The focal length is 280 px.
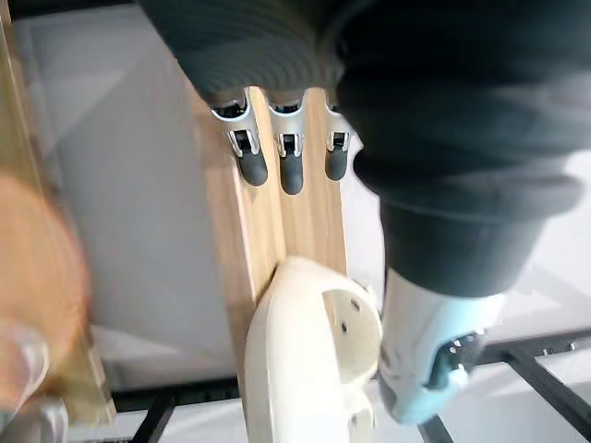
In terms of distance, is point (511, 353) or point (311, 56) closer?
point (311, 56)

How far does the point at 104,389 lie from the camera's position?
1.271 feet

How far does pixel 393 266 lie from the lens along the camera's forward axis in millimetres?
66

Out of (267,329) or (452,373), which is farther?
(267,329)

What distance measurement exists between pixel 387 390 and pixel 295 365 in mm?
45

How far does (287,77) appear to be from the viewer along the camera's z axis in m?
0.067

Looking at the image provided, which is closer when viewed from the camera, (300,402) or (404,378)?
(404,378)

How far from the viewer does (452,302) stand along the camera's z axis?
0.198ft

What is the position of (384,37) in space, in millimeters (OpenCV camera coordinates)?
(13, -30, 43)

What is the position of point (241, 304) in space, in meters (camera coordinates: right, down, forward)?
(-0.030, 0.036, 0.136)

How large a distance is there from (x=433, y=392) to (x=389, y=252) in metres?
0.043

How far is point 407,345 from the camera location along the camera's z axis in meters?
0.072

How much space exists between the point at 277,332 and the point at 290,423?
34 millimetres

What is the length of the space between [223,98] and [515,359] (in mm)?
576

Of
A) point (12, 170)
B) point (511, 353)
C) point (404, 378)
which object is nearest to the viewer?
point (404, 378)

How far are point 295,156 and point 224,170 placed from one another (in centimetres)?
4.0

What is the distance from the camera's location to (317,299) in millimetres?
166

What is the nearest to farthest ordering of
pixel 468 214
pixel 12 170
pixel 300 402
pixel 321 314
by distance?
pixel 468 214 < pixel 300 402 < pixel 321 314 < pixel 12 170

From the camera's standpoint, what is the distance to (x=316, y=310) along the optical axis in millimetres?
154

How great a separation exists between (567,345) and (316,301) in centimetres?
58.5

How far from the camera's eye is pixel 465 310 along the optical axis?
61mm

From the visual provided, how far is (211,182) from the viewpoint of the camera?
0.119m

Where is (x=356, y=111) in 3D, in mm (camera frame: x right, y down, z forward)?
(11, -23, 55)
